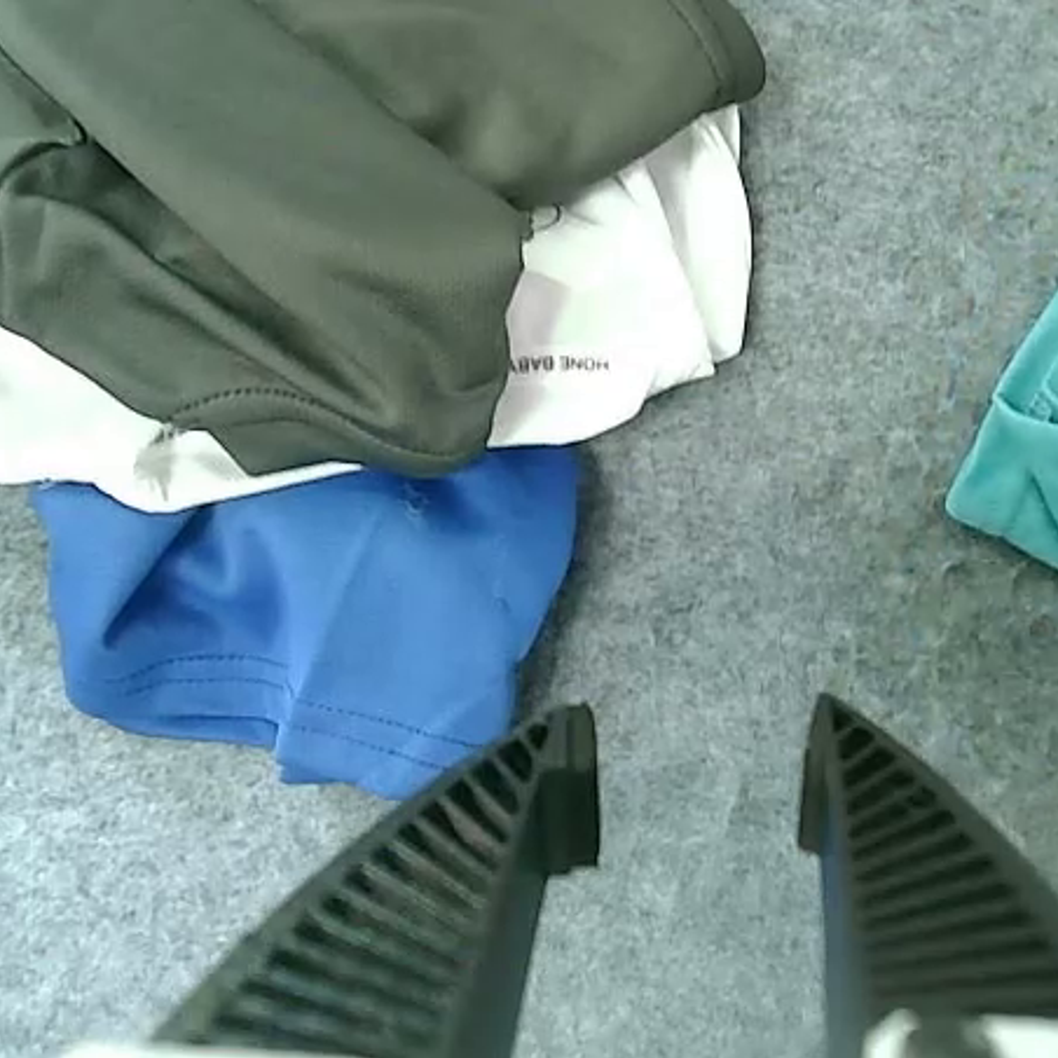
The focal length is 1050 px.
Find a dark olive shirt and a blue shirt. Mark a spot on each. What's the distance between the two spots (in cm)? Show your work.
Dark olive shirt: at (312, 190), depth: about 22.9 cm
Blue shirt: at (312, 598), depth: about 25.3 cm
Offset in the image plane: about 8.9 cm
Depth offset = 25.3 - 22.9 = 2.4 cm
Total distance = sqrt(offset in the image plane^2 + depth offset^2) = sqrt(8.9^2 + 2.4^2) = 9.2 cm
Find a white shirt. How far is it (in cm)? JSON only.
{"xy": [626, 282], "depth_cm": 27.2}
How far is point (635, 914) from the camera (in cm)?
27.2
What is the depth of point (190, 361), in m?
0.241
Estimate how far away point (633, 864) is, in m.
0.274
